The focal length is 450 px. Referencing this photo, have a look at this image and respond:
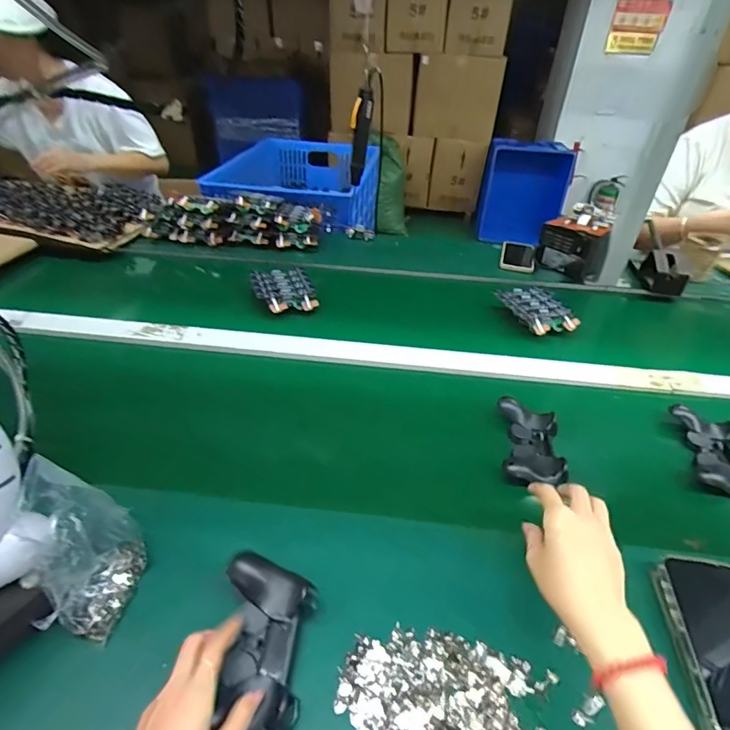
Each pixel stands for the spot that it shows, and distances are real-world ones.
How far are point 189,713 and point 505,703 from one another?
263mm

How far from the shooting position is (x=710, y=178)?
1.271m

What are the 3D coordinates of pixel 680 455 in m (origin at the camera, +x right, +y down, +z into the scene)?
(0.475, 0.137, 0.684)

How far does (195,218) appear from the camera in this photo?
1.127 metres

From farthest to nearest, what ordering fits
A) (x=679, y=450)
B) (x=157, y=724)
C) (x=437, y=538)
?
(x=679, y=450) > (x=437, y=538) > (x=157, y=724)

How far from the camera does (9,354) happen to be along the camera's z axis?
574mm

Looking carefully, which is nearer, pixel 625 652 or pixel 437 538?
pixel 625 652

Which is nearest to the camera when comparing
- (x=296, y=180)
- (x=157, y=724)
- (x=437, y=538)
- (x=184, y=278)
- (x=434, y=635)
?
(x=157, y=724)

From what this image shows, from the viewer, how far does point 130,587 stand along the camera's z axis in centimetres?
45.6

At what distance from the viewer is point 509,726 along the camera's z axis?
1.258 ft

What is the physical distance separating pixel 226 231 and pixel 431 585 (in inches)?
36.85

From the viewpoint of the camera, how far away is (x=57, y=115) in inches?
51.87

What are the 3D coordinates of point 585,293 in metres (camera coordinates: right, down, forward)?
(0.526, -0.170, 1.081)

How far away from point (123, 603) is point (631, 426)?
0.737 metres

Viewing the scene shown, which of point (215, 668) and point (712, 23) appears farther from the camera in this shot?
point (712, 23)

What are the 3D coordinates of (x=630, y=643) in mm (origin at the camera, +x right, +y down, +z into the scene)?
(202, 212, 345)

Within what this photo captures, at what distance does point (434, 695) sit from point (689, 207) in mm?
1458

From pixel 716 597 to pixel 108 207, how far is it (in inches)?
57.03

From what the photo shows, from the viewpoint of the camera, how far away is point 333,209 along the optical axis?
1439 mm

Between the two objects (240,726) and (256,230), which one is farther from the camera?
(256,230)

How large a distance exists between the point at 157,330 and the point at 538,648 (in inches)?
29.86

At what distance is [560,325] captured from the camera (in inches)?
35.43

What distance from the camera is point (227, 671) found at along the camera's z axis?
0.396 meters
